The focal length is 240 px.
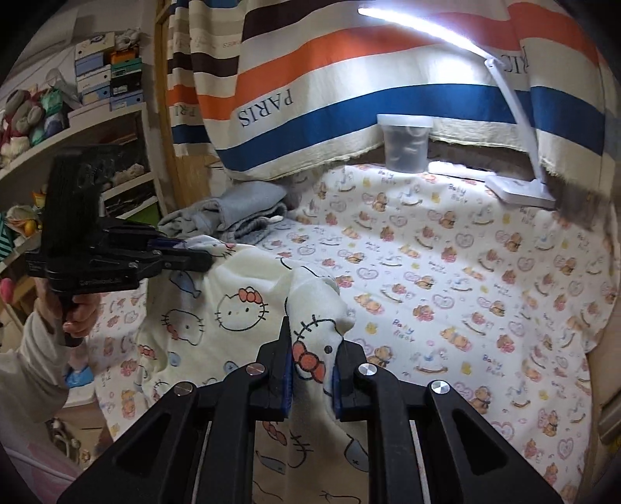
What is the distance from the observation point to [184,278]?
19.4 cm

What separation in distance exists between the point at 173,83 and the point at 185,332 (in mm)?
784

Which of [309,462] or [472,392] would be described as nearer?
[309,462]

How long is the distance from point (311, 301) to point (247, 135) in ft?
1.50

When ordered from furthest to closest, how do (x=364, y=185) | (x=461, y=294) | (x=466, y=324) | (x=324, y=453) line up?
(x=364, y=185) > (x=461, y=294) > (x=466, y=324) > (x=324, y=453)

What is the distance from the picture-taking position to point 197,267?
0.19 m

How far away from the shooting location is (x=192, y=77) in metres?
0.54

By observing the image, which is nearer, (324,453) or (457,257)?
(324,453)

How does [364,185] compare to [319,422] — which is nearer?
[319,422]

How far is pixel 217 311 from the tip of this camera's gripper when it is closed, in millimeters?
84

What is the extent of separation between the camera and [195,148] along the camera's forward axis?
67.2cm

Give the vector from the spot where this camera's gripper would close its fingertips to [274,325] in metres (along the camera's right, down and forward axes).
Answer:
(-0.023, 0.001, 0.008)

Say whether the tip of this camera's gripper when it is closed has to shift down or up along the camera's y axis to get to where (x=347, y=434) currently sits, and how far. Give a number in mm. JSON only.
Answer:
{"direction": "down", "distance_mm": 39}

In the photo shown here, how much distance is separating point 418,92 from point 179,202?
153.9 centimetres

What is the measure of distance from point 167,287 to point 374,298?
26.8 cm

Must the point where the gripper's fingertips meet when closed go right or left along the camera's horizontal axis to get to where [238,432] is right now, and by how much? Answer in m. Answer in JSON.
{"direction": "left", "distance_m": 0.020}

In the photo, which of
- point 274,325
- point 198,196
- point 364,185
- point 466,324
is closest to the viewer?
point 274,325

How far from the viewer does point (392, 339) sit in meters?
0.27

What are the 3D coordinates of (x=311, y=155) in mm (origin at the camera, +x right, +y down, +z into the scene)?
(2, -212, 442)

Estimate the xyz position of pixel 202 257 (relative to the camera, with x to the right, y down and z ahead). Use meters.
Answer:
(-0.091, -0.004, 0.188)

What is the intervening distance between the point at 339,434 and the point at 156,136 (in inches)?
65.06

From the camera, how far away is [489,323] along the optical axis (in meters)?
0.26

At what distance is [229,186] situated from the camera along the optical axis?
2.297 feet

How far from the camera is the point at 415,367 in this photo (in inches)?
9.14

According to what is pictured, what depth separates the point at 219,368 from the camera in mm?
151

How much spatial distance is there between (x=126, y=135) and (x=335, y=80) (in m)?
1.37

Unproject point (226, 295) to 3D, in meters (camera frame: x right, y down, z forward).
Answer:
(-0.063, 0.025, 0.172)
